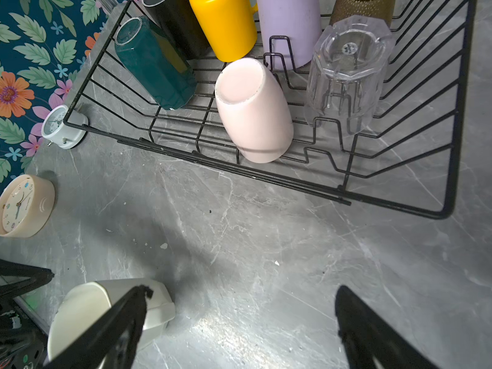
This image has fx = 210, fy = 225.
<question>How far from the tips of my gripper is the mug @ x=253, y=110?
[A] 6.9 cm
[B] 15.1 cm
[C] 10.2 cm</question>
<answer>[B] 15.1 cm</answer>
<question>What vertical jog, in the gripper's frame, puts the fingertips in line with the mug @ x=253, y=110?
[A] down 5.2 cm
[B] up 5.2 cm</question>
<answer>[B] up 5.2 cm</answer>
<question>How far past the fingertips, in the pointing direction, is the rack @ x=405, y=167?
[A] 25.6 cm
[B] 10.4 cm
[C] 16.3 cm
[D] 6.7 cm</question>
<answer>[C] 16.3 cm</answer>
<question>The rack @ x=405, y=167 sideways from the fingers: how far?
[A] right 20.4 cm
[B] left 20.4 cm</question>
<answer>[A] right 20.4 cm</answer>
